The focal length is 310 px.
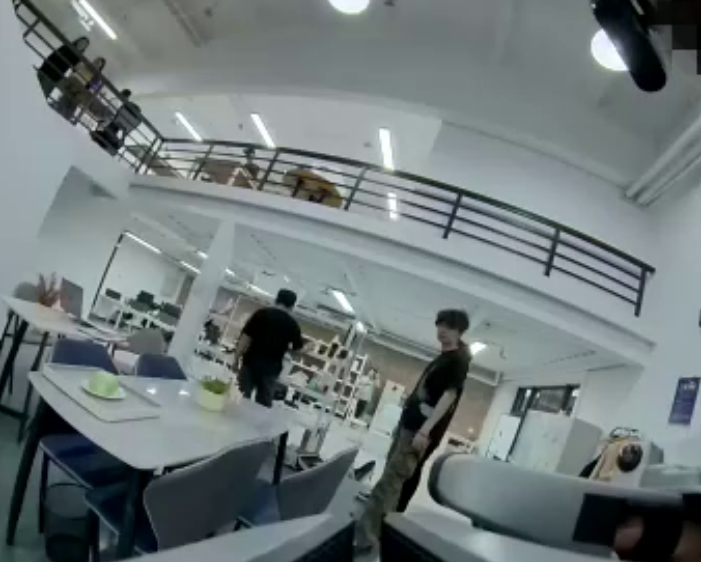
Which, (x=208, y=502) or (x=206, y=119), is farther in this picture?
(x=206, y=119)

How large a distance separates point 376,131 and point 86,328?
15.497ft

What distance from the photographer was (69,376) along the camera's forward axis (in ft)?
2.70

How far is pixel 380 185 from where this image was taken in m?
4.03

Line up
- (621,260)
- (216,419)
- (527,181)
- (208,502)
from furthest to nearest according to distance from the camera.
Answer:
(527,181) → (621,260) → (216,419) → (208,502)

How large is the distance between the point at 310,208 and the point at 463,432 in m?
5.33

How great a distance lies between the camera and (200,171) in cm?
472.0

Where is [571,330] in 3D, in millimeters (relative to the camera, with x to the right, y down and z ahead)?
(2410, 432, 2975)

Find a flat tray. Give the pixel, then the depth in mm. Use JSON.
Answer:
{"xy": [133, 407], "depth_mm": 838}

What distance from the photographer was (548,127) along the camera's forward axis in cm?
368.2

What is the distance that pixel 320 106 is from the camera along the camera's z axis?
16.416ft

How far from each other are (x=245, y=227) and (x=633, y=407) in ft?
16.57

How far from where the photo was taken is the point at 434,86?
13.055 ft

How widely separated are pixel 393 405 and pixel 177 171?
564.6 cm

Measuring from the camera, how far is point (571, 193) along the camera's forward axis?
12.256ft

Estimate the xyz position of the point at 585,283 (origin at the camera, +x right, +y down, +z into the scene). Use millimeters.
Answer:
(2760, -111, 3235)

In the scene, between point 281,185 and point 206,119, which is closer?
point 281,185

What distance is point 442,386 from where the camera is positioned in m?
2.03
